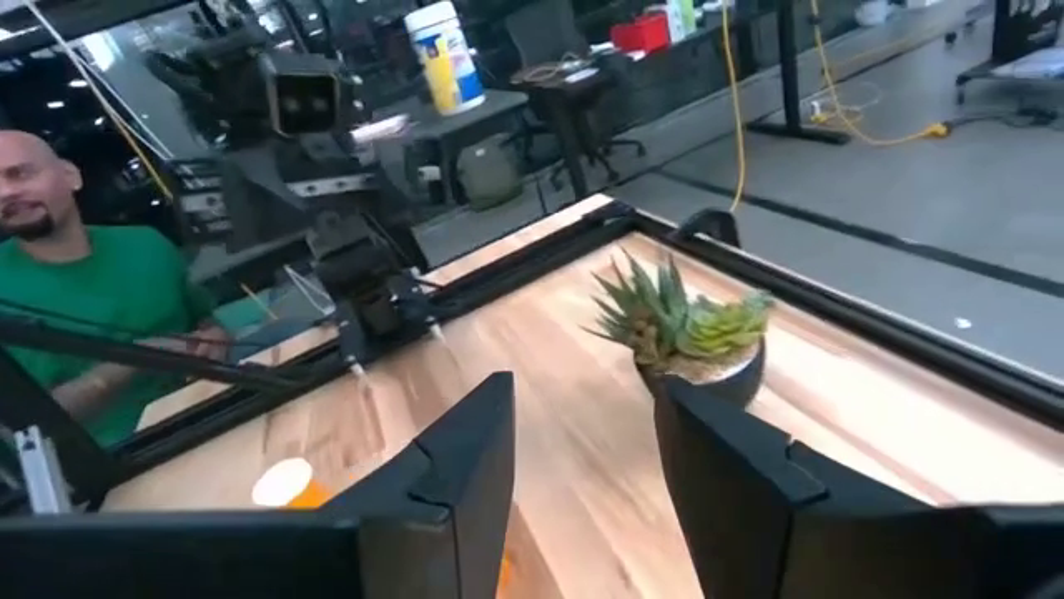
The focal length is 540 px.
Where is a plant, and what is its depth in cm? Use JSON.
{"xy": [677, 331], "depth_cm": 41.6}
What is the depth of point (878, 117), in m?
3.004
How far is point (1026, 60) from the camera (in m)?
2.670
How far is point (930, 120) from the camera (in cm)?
277.3
